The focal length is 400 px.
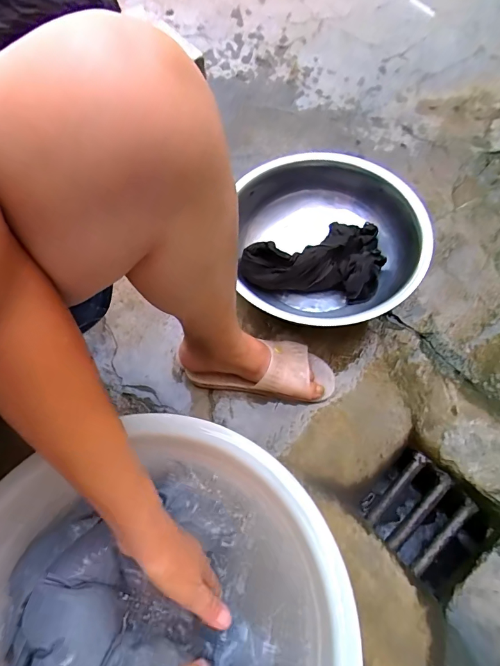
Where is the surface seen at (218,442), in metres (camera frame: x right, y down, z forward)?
(-0.034, 0.118, 0.427)

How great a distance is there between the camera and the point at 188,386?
653 millimetres

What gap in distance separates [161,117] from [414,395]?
0.614m

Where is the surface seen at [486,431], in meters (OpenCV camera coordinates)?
(0.390, 0.162, 0.654)

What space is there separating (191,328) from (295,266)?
0.255m

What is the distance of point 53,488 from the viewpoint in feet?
1.456

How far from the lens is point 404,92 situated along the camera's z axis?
930 millimetres

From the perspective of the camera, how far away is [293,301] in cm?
74.2

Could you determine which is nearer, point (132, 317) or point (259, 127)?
point (132, 317)

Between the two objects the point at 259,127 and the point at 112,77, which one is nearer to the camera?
the point at 112,77

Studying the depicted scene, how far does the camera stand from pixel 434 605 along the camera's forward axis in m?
0.552

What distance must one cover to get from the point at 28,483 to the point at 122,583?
147mm

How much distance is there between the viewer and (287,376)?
0.617 metres

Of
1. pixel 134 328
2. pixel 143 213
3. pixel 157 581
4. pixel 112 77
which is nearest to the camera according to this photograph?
pixel 112 77

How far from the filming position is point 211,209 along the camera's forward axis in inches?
10.39

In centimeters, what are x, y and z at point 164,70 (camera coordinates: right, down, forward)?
(-4.4, -13.6, 20.5)

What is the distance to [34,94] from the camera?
0.201 metres

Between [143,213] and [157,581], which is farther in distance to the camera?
[157,581]

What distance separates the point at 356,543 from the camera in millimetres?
567

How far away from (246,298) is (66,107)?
1.426 ft

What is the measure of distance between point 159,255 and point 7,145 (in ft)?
0.349

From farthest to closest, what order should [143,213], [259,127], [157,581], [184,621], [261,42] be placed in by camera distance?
[261,42], [259,127], [184,621], [157,581], [143,213]

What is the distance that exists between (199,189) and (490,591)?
652 millimetres
